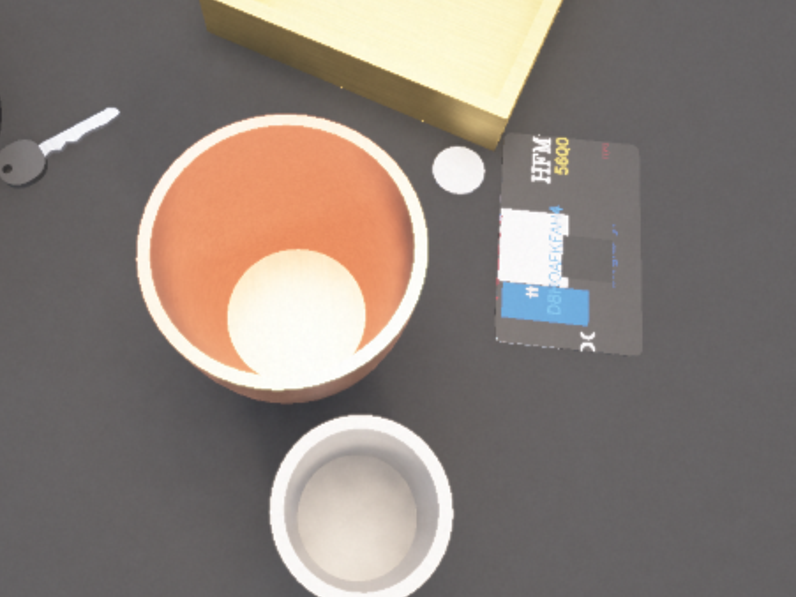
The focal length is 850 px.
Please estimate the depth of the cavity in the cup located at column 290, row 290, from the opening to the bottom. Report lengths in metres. 0.077 m.
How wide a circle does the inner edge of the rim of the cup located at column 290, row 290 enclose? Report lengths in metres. 0.074 m.
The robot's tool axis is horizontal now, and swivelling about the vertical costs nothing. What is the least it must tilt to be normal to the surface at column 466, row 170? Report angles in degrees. 90°.
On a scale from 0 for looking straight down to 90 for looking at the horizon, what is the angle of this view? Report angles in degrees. 16°.
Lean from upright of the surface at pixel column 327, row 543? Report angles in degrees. 90°.
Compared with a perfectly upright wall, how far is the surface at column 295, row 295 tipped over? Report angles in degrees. 90°.
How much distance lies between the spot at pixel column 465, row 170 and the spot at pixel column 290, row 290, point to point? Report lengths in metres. 0.085 m.
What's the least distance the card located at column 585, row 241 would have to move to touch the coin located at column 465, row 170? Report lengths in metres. 0.007 m.
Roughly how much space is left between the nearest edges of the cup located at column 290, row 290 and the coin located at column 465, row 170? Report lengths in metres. 0.048 m.
